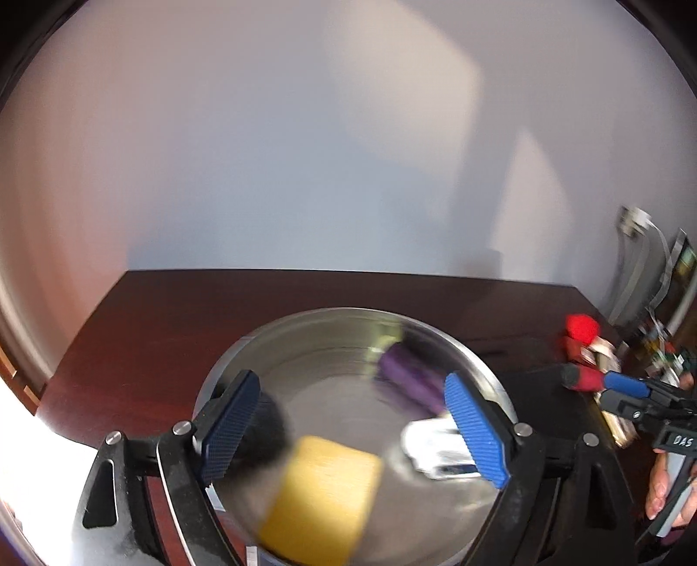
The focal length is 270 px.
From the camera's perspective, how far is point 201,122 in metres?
0.27

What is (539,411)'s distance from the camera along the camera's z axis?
0.863ft

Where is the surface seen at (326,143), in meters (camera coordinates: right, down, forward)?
(-0.034, -0.223, 0.335)

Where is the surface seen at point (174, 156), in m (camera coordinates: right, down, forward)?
(-0.262, -0.214, 0.294)

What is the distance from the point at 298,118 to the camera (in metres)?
0.30

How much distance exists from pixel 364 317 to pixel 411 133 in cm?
28.8

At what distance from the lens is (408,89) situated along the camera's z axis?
0.29 metres

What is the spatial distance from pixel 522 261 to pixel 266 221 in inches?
21.36

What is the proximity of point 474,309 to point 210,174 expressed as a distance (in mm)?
484

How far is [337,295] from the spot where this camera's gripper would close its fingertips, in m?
0.30

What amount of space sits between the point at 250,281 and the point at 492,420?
418 millimetres

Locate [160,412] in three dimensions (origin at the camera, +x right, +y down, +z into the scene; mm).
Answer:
(-201, 120, 213)

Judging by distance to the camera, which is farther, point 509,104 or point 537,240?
point 537,240

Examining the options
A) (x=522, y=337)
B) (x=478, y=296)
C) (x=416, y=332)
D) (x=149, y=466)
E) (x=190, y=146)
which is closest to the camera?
(x=149, y=466)

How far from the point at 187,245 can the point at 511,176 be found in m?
0.60

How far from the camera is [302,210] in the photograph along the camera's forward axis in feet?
1.30

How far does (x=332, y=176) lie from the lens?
0.37 meters

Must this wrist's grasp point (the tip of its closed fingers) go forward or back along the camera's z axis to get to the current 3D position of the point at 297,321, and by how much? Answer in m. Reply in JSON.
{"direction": "forward", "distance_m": 0.132}

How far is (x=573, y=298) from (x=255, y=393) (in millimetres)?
772

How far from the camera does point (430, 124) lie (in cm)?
33.1

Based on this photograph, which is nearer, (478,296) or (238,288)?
(238,288)

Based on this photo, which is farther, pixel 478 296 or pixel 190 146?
pixel 478 296

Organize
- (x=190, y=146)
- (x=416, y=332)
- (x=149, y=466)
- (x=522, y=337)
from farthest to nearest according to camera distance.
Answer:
(x=522, y=337) → (x=190, y=146) → (x=416, y=332) → (x=149, y=466)

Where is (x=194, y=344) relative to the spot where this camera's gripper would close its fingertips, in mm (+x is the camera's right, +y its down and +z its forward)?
(-199, 24, 167)

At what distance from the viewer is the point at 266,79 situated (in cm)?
25.5

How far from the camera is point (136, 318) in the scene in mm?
311

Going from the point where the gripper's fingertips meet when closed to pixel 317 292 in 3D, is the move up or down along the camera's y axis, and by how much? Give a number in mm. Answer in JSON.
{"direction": "up", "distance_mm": 45}
